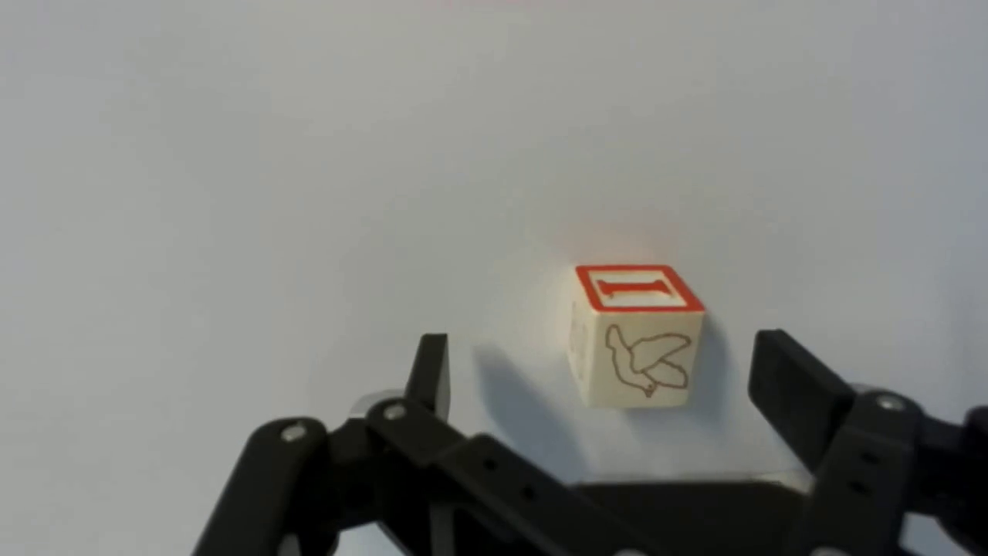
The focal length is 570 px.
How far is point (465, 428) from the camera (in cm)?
19.0
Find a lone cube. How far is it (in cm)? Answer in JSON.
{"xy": [644, 356], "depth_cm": 14.4}
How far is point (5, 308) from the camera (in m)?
0.16
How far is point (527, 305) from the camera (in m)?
0.17
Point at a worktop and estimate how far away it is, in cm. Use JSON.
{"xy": [232, 193], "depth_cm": 15.0}
